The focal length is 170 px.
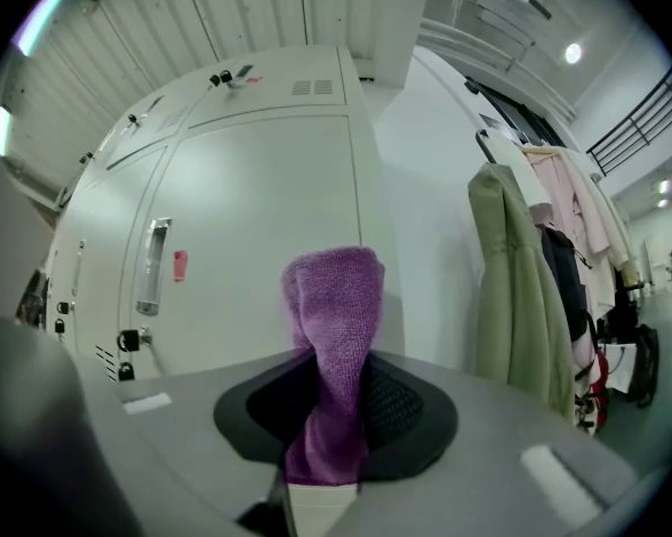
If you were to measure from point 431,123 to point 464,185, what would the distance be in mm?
519

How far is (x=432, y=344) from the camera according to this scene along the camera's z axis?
1.774 ft

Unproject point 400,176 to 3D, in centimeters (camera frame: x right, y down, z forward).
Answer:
(29.6, -42.2, 70.5)

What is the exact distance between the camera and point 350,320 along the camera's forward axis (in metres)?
0.09

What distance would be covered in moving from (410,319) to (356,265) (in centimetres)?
56.0

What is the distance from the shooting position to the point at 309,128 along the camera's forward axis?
0.601 feet

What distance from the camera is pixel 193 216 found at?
15.4cm

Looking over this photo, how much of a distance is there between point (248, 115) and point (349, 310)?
302 mm

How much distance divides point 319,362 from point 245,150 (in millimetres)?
238

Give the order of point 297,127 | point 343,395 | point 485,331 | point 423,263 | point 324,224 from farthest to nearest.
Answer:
point 423,263, point 485,331, point 297,127, point 324,224, point 343,395

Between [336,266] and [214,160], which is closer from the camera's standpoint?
[336,266]

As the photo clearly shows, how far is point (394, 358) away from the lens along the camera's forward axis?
0.279 feet

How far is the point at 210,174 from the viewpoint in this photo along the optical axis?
16.5 cm

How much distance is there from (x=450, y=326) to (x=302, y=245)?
25.78 inches

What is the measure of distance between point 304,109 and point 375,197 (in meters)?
0.18

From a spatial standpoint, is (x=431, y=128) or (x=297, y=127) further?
(x=431, y=128)

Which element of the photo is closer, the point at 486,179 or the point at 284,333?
the point at 284,333

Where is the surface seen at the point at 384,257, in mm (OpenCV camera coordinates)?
(43, -10, 151)

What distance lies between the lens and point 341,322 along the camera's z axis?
87 millimetres

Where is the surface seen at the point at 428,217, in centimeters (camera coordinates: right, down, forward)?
(38.7, -21.4, 65.8)

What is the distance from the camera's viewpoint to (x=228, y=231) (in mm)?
151

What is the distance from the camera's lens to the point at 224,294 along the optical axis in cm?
13.9

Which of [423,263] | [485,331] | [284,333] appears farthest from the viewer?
[423,263]
